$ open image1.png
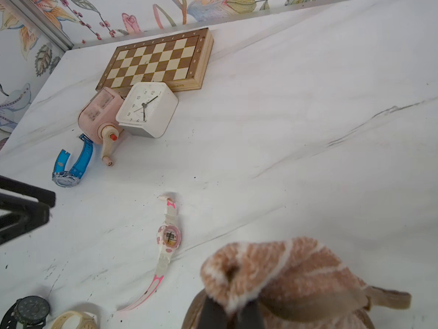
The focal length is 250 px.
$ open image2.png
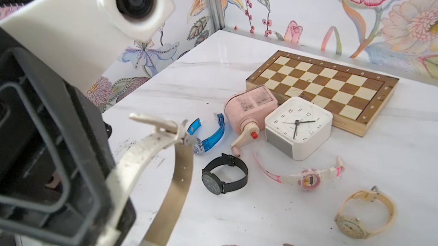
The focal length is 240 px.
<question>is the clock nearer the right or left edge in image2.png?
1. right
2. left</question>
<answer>1. right</answer>
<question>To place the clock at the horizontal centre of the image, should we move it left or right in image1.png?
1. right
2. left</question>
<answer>1. right</answer>
